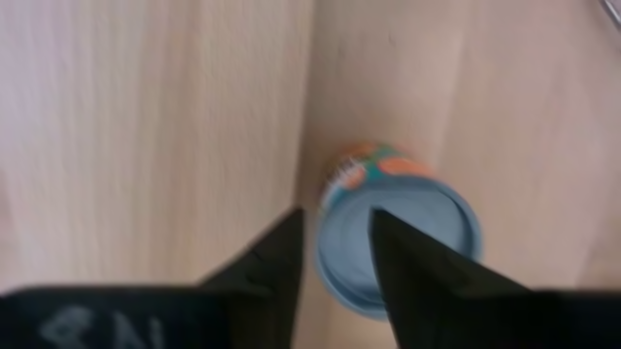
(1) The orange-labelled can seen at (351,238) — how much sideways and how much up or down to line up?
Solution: Shift it 6 millimeters to the right and 12 millimeters down.
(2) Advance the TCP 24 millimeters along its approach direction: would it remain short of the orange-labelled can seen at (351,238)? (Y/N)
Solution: N.
